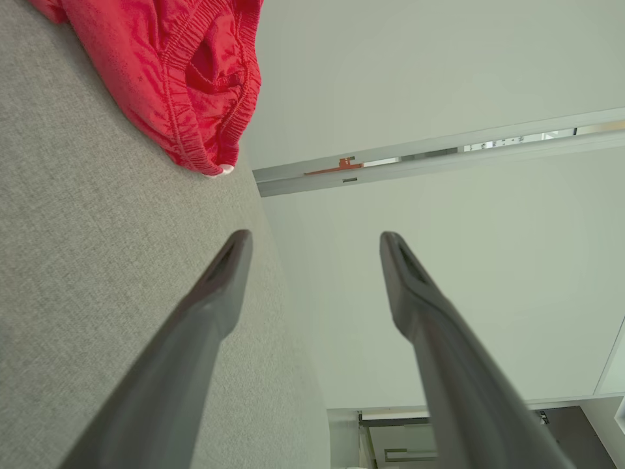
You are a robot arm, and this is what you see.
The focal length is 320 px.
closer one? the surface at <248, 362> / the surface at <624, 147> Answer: surface at <248, 362>
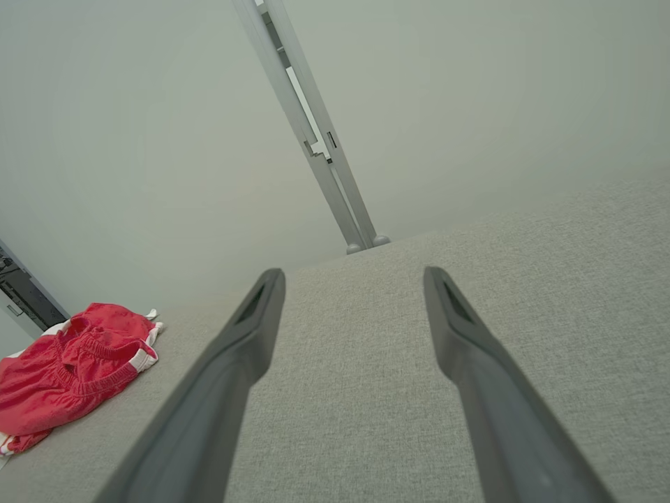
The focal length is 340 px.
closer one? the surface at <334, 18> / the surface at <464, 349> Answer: surface at <464, 349>
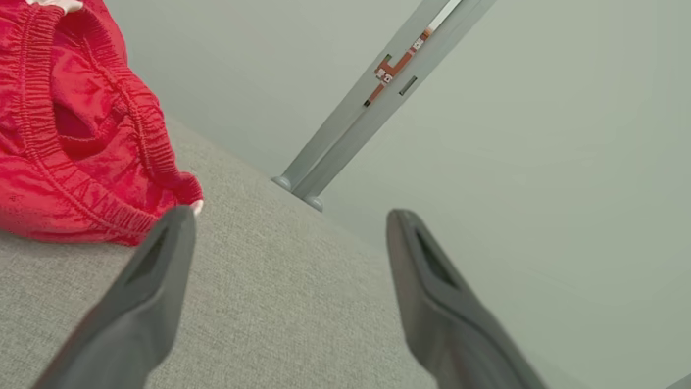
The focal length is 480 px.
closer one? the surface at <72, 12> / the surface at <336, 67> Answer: surface at <72, 12>
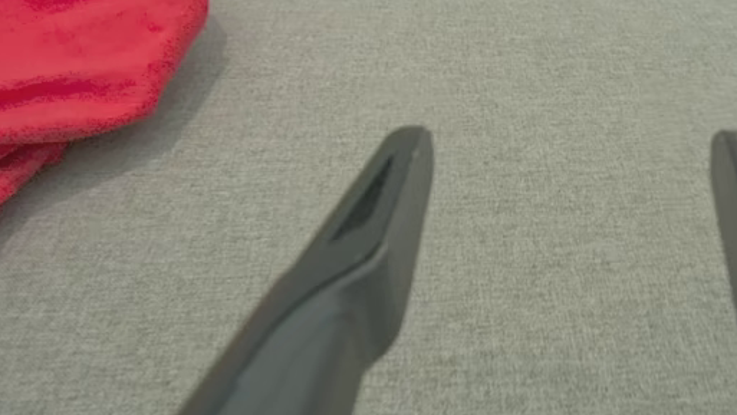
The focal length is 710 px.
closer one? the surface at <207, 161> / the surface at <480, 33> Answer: surface at <207, 161>
